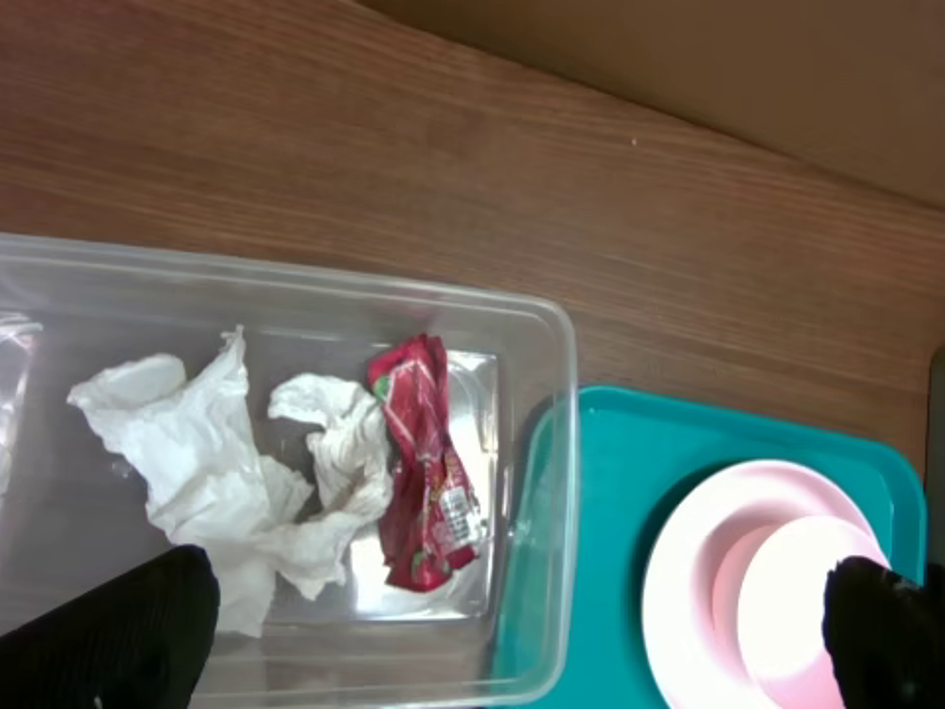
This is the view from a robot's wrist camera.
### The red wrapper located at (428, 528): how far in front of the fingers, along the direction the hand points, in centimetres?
I'd say 19.6 cm.

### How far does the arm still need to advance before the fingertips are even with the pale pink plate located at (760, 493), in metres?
Approximately 0.274 m.

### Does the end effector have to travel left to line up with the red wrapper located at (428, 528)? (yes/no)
yes

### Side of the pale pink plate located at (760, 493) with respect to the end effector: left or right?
Right, no doubt.

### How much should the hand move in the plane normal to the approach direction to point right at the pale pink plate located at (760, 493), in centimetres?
The gripper should go 15.8 cm right and 19.9 cm down.

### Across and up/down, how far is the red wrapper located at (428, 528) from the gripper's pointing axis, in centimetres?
The in-plane displacement from the gripper axis to the red wrapper located at (428, 528) amounts to 5.2 cm left and 16.1 cm down.

